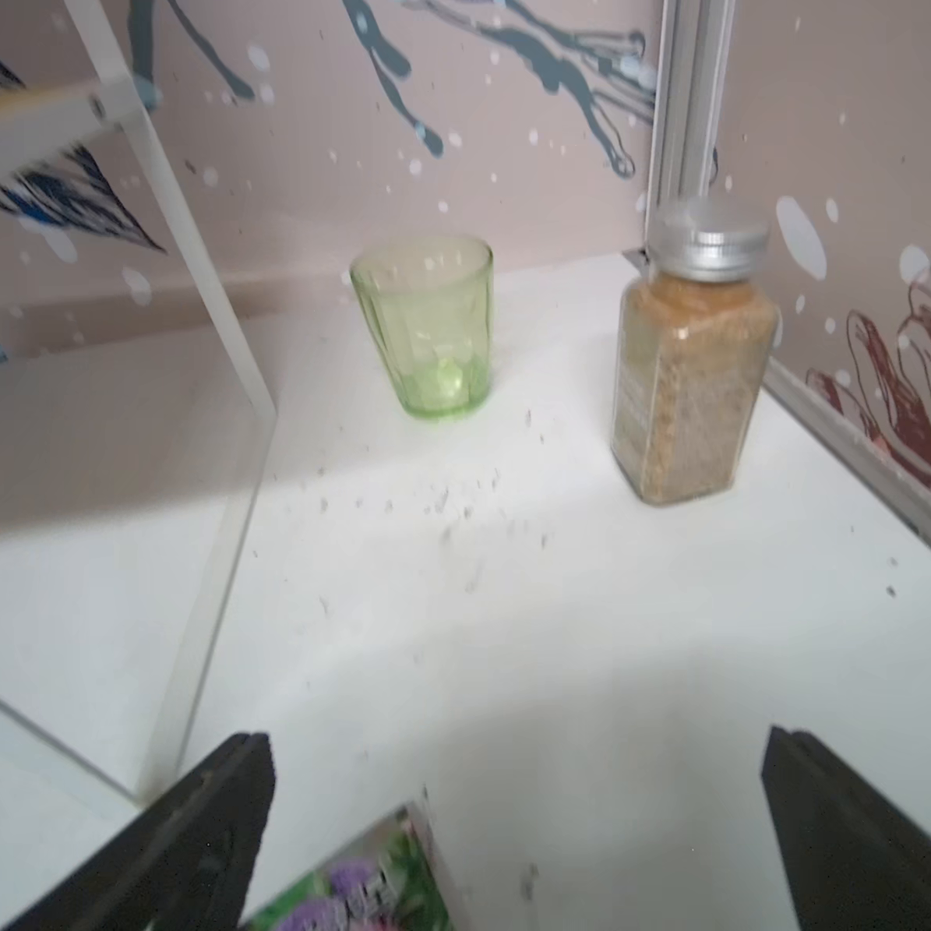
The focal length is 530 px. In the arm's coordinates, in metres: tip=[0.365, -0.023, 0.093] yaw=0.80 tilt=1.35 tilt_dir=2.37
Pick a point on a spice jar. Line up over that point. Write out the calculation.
Spice jar: pixel (691, 361)
Going straight down, the gripper lands at: (524, 897)
Offset right in the picture: about 0.067 m
Offset up in the picture: about 0.136 m
Picture right, in the arm's axes = (cos(yaw), sin(yaw)) = (cos(0.80), sin(0.80)) = (0.697, 0.717)
Picture up, in the arm's axes = (-sin(yaw), cos(yaw)) = (-0.717, 0.697)
Move = offset right * picture right + offset up * picture up = 0.067 * (0.697, 0.717) + 0.136 * (-0.717, 0.697) = (-0.051, 0.143) m
Target = tip + move = (0.365, -0.023) + (-0.051, 0.143) = (0.314, 0.120) m
Length of the move = sqrt((-0.051)^2 + 0.143^2) = 0.152 m
Lined up before moving (within 0.02 m)? 0.152 >= 0.02, so no
